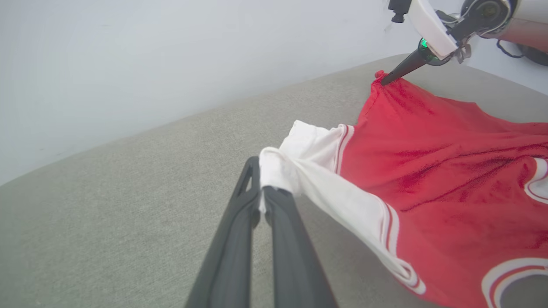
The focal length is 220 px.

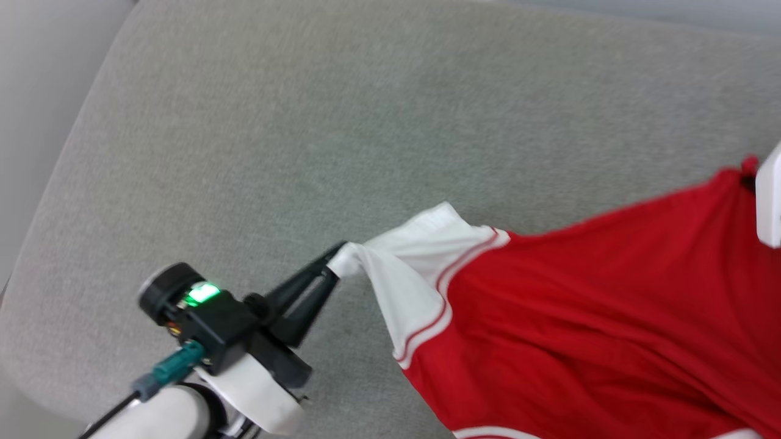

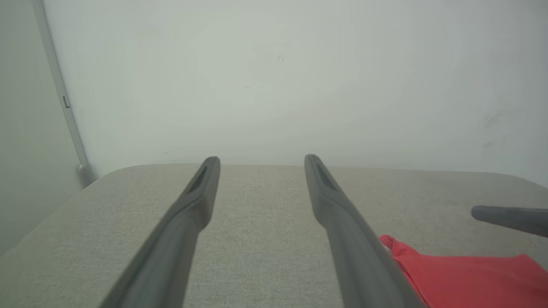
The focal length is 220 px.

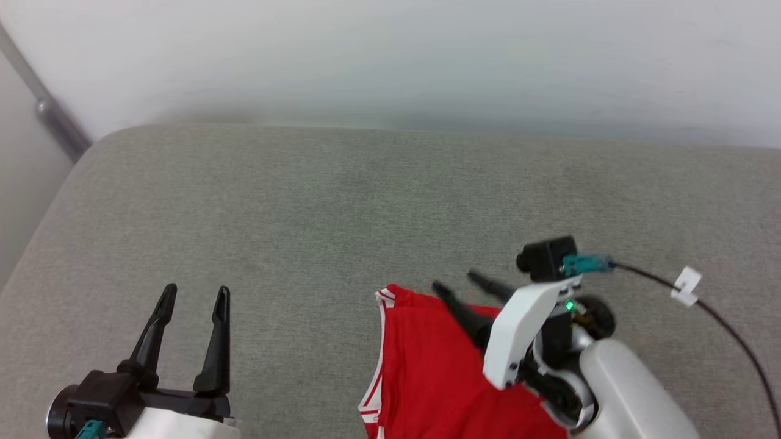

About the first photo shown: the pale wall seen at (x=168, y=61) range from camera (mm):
512
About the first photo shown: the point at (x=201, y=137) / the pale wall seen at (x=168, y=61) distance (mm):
286
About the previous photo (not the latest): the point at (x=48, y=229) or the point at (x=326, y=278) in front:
point at (x=326, y=278)
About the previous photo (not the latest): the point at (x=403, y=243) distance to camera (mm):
304
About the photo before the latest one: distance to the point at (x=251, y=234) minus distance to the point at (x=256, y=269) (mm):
48
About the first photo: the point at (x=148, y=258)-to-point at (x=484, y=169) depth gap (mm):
38
